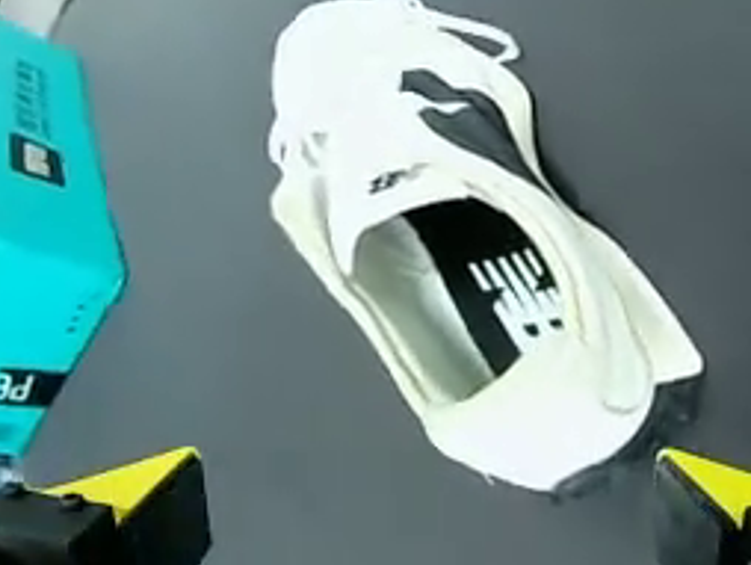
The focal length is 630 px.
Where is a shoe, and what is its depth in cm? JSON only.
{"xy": [539, 359], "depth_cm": 17.0}
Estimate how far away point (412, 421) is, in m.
0.294
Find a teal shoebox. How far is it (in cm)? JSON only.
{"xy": [7, 255], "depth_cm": 38.1}
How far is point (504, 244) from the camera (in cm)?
24.2
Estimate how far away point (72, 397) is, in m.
0.482
